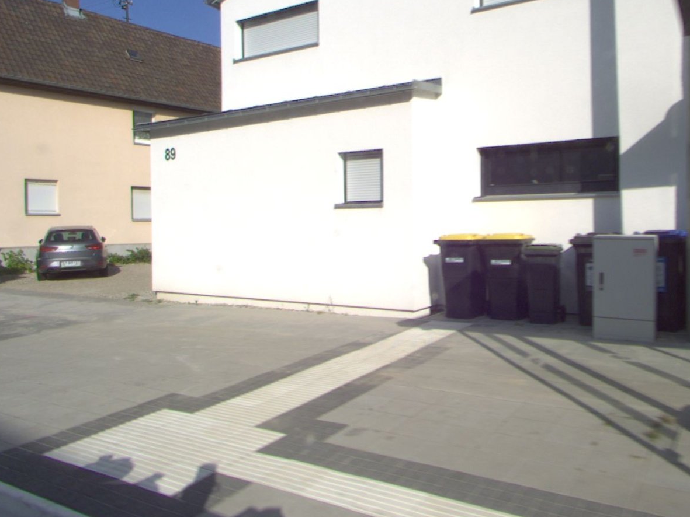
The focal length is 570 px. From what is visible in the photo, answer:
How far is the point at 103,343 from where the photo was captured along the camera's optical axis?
734 centimetres

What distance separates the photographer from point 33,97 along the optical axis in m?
19.7

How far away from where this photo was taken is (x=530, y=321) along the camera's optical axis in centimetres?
711

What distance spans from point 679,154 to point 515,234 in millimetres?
2160

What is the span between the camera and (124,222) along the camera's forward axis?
2204 cm

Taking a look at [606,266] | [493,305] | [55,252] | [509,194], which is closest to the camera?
[606,266]

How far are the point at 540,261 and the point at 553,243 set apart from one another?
32.9 inches

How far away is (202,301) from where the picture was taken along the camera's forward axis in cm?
1045

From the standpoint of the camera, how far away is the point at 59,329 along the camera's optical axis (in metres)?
8.65

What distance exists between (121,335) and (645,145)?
7.03 metres

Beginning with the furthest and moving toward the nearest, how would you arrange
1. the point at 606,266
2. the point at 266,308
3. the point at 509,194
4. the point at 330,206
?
the point at 266,308
the point at 330,206
the point at 509,194
the point at 606,266

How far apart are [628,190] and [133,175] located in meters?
19.2

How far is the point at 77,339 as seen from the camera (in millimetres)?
7832

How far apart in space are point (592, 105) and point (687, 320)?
278 centimetres

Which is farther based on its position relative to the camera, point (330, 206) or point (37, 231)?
point (37, 231)

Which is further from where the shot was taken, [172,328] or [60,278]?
[60,278]

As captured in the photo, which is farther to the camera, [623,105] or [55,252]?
[55,252]

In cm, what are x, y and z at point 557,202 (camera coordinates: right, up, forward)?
(281, 71, 734)

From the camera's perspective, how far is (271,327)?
7520mm

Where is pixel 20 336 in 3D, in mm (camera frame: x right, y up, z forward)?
(-4390, -1013, 8298)

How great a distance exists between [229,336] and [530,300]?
3738mm

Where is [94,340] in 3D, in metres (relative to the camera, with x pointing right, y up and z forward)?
(-3.10, -0.98, 7.54)

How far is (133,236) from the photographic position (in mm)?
22273
